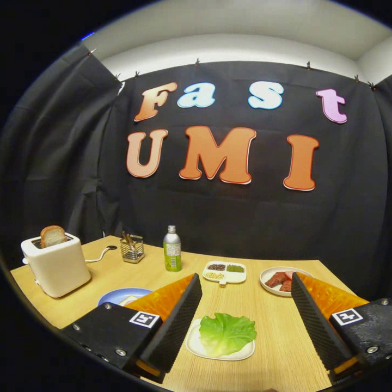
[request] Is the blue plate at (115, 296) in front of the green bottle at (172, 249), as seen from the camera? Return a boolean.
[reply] True
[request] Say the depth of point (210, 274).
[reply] 59 cm
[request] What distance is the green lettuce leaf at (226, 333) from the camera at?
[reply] 27 cm
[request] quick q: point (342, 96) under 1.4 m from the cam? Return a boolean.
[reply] True
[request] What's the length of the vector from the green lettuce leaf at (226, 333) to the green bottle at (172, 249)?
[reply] 38 cm
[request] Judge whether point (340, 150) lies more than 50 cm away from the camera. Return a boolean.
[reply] True
